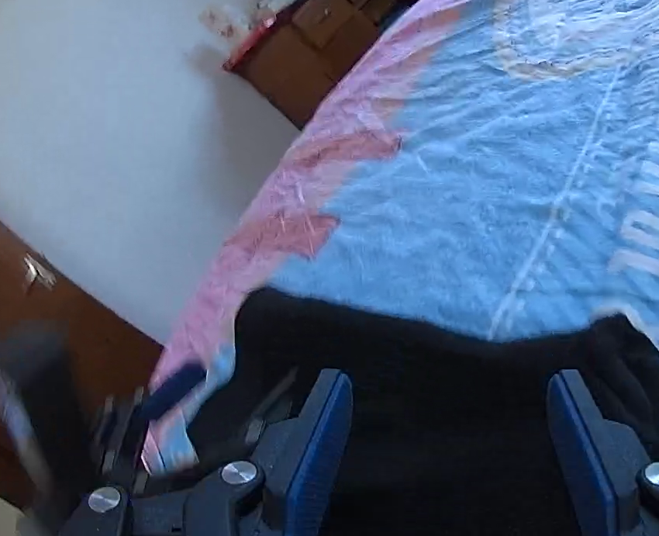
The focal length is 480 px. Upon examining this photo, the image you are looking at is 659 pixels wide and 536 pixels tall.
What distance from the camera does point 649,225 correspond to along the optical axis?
17.6 centimetres

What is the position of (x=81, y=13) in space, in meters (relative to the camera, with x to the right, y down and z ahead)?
(-1.220, -1.110, 1.750)

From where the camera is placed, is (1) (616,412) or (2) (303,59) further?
(2) (303,59)

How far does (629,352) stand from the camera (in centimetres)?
15.1

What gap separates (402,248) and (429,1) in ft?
1.737

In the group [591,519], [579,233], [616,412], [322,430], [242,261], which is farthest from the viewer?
[242,261]

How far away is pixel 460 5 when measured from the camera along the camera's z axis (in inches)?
21.00

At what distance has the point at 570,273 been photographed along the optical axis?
0.199 metres

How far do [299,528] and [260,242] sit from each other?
44.5 cm

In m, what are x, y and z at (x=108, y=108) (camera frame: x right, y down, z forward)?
(-1.012, -0.670, 1.871)

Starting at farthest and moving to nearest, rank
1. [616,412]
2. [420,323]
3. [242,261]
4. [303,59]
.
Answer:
[303,59] > [242,261] > [420,323] > [616,412]

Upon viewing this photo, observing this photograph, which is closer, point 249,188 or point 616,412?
point 616,412

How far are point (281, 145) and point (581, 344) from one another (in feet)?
7.286

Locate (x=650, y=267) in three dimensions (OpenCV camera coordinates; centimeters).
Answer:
(13.1, 0.0, 16.5)

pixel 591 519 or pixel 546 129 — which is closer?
pixel 591 519

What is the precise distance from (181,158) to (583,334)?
6.882ft

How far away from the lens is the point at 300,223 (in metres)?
0.470

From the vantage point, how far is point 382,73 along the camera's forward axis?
1.862 feet

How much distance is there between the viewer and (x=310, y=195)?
1.621 feet

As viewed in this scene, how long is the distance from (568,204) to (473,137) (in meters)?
0.137

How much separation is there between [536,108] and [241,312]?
263 millimetres

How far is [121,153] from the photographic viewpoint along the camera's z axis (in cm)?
191.6

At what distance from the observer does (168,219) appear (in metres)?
2.043
